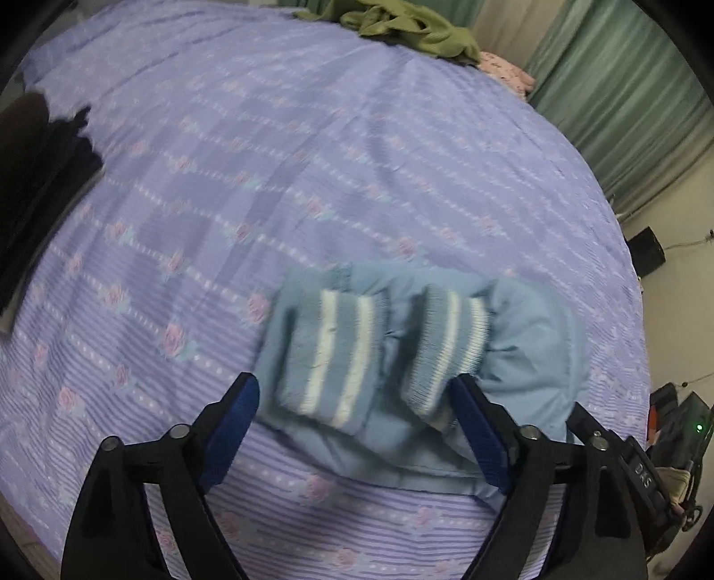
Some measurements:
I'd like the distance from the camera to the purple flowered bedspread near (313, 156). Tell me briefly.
About 24.6 centimeters.
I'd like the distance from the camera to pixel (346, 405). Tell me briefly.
About 13.0 centimeters.
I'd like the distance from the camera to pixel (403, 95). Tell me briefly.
About 35.2 centimeters.
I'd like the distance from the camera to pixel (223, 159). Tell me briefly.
About 22.6 centimeters.
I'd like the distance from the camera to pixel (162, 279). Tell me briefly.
About 17.4 centimeters.
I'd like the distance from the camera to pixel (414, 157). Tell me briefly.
About 28.6 centimeters.
